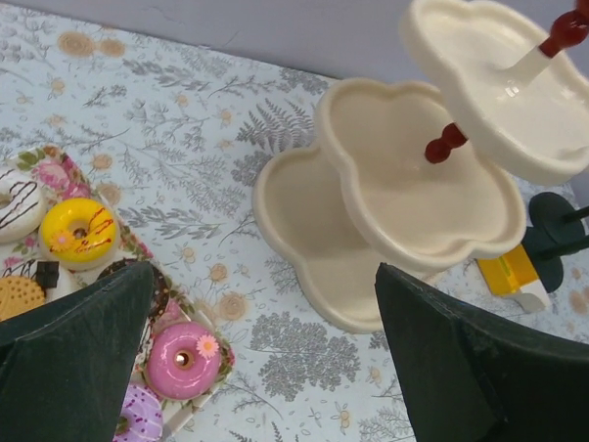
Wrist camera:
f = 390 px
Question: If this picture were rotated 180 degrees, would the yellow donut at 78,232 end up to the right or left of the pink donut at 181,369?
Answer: Right

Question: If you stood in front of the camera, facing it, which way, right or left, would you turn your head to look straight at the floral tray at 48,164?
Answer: Right

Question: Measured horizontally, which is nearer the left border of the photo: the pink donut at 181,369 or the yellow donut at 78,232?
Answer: The yellow donut

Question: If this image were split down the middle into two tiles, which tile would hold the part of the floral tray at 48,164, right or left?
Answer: Left

